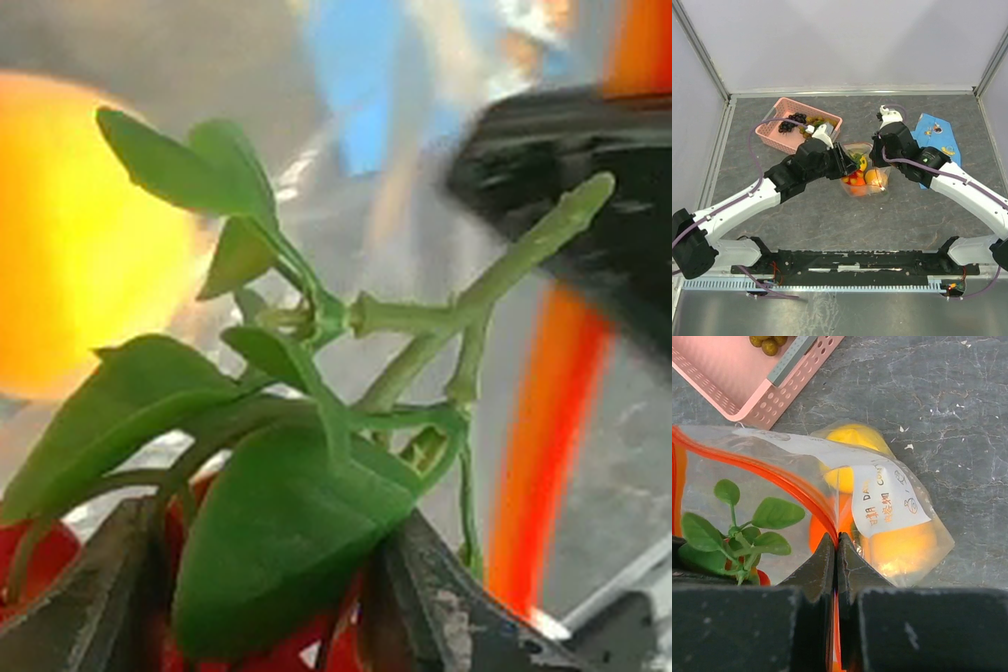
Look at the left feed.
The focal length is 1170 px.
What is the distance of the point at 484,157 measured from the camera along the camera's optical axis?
6.29 inches

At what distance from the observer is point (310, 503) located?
124 mm

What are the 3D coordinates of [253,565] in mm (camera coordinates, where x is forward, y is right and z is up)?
(120, -9, -24)

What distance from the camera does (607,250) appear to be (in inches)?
6.25

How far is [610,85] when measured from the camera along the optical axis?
0.16 m

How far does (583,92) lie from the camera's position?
0.530 ft

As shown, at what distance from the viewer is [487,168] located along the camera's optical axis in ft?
0.53

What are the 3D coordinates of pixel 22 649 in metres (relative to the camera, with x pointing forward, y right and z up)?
(0.093, -0.025, -0.025)

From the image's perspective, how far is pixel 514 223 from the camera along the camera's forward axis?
0.16m

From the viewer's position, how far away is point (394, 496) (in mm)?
130

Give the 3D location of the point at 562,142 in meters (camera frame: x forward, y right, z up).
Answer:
(0.153, 0.029, 0.025)

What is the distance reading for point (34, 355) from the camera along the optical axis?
0.27 metres
